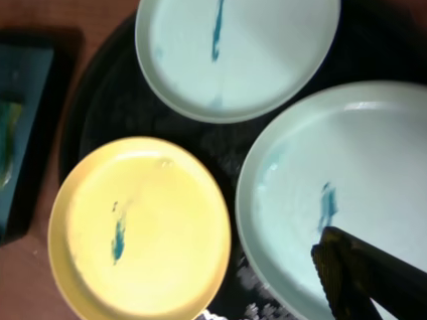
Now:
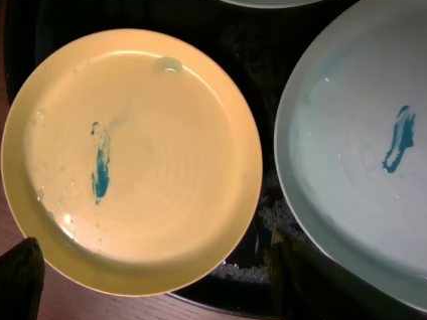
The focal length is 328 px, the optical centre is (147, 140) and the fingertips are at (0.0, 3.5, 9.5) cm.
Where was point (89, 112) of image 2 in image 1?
[111, 195]
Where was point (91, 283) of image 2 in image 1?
out of view
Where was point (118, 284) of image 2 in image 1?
out of view
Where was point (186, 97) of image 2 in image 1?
[178, 183]
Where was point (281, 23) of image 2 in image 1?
[239, 130]
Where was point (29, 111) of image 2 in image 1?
[71, 195]
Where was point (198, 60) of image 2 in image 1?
[184, 157]
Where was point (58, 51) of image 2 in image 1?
[93, 153]
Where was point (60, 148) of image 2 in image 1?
[91, 222]
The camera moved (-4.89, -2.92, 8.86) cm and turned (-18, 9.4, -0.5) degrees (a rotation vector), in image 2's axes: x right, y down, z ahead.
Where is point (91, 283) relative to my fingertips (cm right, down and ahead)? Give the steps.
In image 1: out of view, so can't triangulate
Estimated depth ≈ 23.6 cm
Right of the camera = (x - centre x) × depth / focal length = (91 - 147) × 23.6 / 328 = -4.0 cm
Down from the camera = (y - centre y) × depth / focal length = (283 - 140) × 23.6 / 328 = 10.3 cm
Offset = (right, down, depth) - fingertips = (-4.0, 10.3, 23.6) - (0.0, 3.5, 9.5) = (-4.0, 6.8, 14.1) cm
Between the fingers? no
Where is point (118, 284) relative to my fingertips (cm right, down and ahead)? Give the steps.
In image 1: out of view, so can't triangulate
Estimated depth ≈ 23.4 cm
Right of the camera = (x - centre x) × depth / focal length = (118 - 147) × 23.4 / 328 = -2.1 cm
Down from the camera = (y - centre y) × depth / focal length = (284 - 140) × 23.4 / 328 = 10.3 cm
Offset = (right, down, depth) - fingertips = (-2.1, 10.3, 23.4) - (0.0, 3.5, 9.5) = (-2.1, 6.8, 13.9) cm
Between the fingers? no
